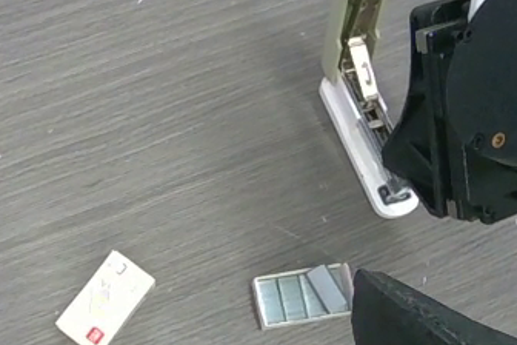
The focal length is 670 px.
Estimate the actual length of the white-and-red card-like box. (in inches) 2.1 inches
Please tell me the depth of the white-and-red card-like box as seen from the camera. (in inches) 15.0 inches
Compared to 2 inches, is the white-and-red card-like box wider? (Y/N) N
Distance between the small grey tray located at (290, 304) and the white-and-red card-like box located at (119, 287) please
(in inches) 4.0 inches
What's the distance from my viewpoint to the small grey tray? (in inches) 15.5 inches
